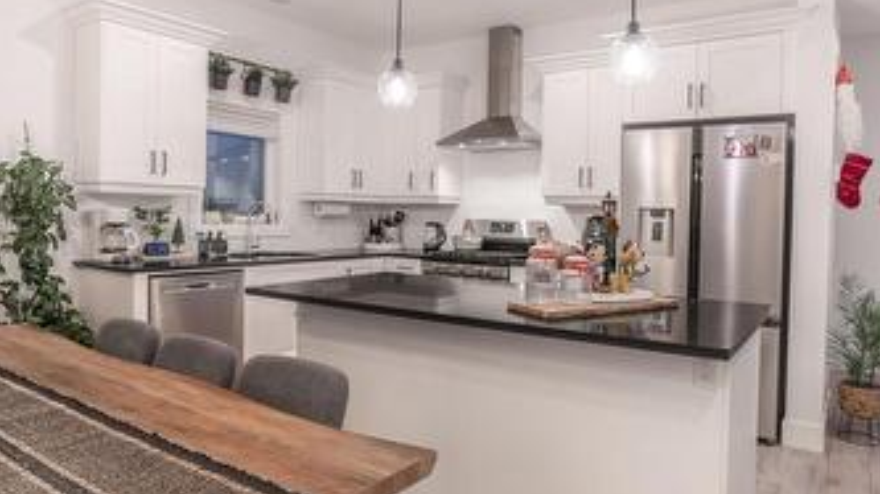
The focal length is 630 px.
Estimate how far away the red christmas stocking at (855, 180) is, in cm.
429.3
